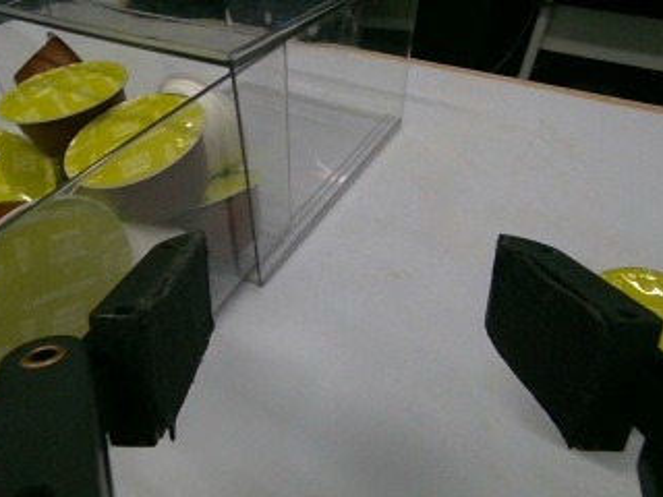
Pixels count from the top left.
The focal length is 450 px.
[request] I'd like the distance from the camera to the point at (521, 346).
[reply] Approx. 8.9 centimeters
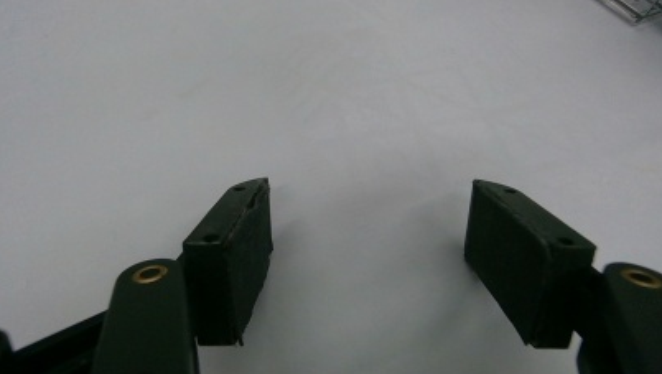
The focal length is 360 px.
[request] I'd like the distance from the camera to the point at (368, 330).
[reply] Approx. 11.9 centimeters
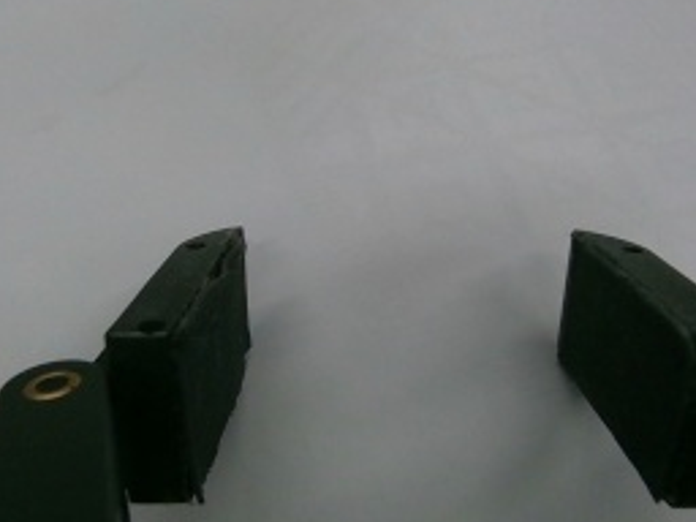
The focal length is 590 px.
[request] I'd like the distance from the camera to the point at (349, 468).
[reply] Approx. 12.1 centimeters
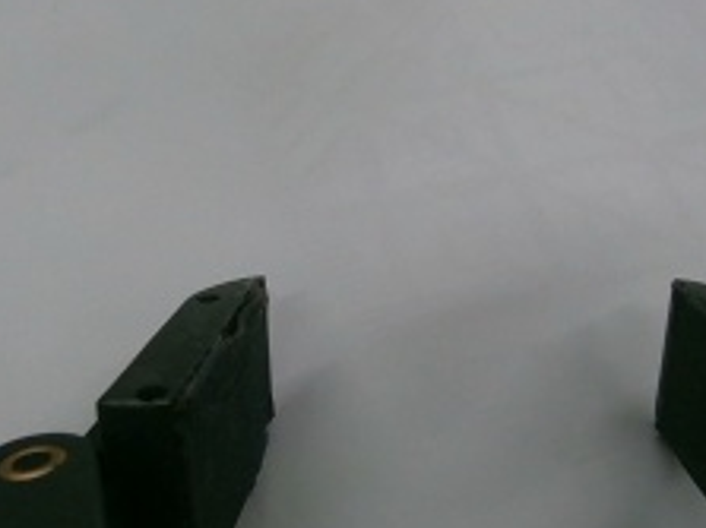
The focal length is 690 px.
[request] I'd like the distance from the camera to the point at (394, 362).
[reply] Approx. 16.1 centimeters
